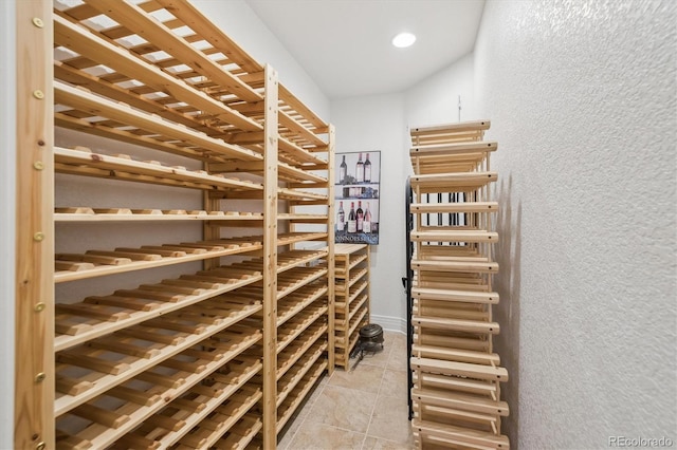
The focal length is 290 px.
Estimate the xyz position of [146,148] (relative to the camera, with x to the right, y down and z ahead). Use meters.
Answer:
(-0.92, -0.37, 1.39)

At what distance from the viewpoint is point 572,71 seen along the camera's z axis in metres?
0.83

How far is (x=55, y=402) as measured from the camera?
691mm

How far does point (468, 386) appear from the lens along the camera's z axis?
4.34ft

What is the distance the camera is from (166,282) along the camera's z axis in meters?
1.32

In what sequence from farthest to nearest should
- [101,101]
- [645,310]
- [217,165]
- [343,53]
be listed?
[343,53] > [217,165] > [101,101] > [645,310]

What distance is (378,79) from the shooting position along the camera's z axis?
3.30 metres

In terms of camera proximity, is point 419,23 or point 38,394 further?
point 419,23

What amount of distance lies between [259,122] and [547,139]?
1.39 metres

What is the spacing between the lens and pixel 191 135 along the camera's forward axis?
42.4 inches

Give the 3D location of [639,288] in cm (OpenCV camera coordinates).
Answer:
(60, 13, 58)

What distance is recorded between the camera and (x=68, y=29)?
697 mm

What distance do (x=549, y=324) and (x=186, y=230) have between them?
172cm

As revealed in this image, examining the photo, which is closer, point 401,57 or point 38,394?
point 38,394

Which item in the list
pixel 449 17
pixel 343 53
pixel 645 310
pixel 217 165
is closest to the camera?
pixel 645 310

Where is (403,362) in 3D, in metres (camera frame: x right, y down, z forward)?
(0.65, 1.37, 2.86)

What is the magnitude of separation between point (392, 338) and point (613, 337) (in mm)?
2972

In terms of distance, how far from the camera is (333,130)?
2.51m

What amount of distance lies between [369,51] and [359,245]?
6.67 ft

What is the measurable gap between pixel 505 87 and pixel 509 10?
1.19ft

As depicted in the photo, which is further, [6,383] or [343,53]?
[343,53]

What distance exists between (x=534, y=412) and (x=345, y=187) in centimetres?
299

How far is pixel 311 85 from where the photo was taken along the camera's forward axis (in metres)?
3.29
